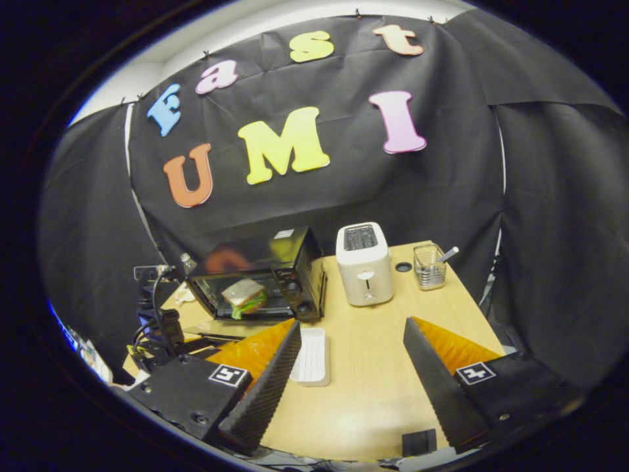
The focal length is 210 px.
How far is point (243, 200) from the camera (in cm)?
82.4
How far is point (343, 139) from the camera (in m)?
0.709
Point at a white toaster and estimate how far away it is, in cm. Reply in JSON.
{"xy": [363, 254], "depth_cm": 46.1}
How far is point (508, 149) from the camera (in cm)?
58.4
